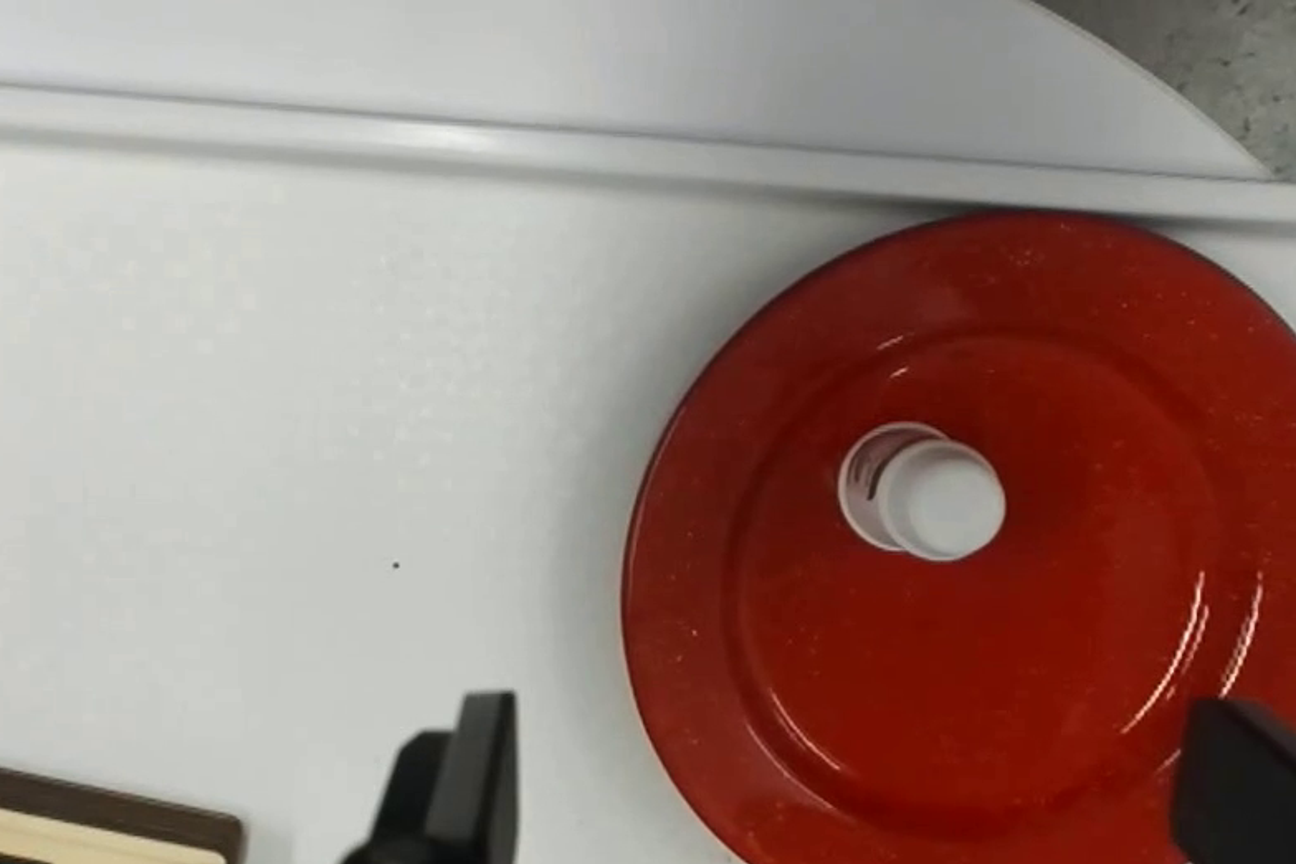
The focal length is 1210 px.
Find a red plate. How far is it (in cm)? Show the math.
Pixel: (916, 712)
Opposite edges: (725, 843), (1250, 292)
Apparent size = sqrt((1250 - 725)**2 + (843 - 292)**2) = 761 px
True size ~ 25.8 cm
Depth = focal length * true size / apparent size = 1210 * 25.8 / 761 = 41.0 cm
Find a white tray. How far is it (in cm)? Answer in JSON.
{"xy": [116, 410], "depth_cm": 41.2}
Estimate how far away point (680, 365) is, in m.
0.415
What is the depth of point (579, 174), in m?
0.386
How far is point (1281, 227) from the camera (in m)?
0.398
